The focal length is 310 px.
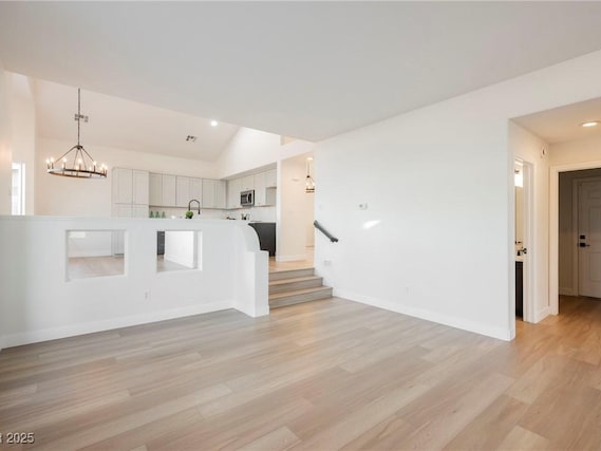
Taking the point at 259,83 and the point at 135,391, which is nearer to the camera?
the point at 135,391

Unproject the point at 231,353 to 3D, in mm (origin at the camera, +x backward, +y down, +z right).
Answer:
(-3168, 1275, -679)

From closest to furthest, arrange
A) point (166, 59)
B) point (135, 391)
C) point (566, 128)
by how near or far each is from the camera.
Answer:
1. point (135, 391)
2. point (166, 59)
3. point (566, 128)

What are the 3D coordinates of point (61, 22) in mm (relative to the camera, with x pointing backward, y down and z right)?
(-2617, -1633, -1917)

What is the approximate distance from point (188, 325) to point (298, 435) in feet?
8.35

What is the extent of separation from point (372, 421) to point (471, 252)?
252 cm

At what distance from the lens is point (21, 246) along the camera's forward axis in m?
3.42

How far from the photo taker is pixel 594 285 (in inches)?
205

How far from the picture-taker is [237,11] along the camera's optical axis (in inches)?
95.7

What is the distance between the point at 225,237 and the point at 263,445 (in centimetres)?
334

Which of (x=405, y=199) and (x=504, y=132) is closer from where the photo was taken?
(x=504, y=132)

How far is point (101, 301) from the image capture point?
3.85m

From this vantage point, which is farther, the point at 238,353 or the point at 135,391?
the point at 238,353

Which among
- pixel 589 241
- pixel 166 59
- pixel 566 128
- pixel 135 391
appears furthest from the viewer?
pixel 589 241

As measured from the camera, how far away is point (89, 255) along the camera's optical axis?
27.9 feet

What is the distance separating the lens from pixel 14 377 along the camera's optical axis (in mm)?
2700

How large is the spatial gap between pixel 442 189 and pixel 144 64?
3703 mm

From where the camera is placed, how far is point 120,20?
2.56 m

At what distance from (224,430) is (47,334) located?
9.02 ft

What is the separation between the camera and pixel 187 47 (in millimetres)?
2919

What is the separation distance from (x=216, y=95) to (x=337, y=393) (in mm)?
3555

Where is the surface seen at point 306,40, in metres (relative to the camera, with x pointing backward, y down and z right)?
(-2.79, -1.64, 0.06)

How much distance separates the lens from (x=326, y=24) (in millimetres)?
2570
